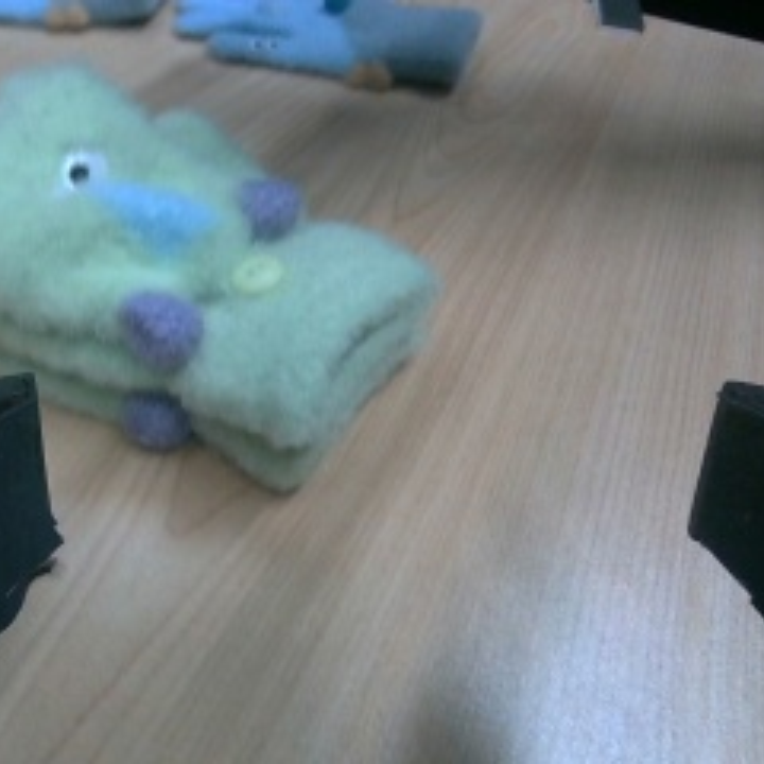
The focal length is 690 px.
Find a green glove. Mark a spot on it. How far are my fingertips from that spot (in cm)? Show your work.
Where the fingertips would meet: at (364, 428), depth ≈ 11.4 cm
Green glove: at (109, 272), depth ≈ 14.1 cm
Forward = object depth - fingertip depth = 14.1 - 11.4 = 2.7 cm
Right of the fingertips ≈ -5.0 cm
Down from the fingertips ≈ -3.0 cm
Straight-line distance = √(forward² + right² + down²) = √(2.7² + (-5.0)² + (-3.0)²) = 6.4 cm
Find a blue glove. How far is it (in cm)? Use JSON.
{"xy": [348, 33], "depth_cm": 28.8}
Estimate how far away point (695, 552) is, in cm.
15.0
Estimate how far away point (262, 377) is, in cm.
13.4
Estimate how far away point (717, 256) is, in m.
0.224
